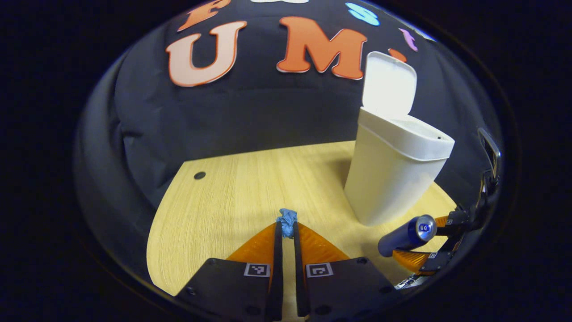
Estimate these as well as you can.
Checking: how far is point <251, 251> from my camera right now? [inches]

Approximately 3.1 inches

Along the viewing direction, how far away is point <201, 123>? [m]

Approximately 0.355 meters

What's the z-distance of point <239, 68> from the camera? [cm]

Approximately 28.1 centimeters

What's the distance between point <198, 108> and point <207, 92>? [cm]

Approximately 6.0 centimeters

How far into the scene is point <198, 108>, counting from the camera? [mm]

Approximately 323 millimeters

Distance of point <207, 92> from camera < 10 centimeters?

No

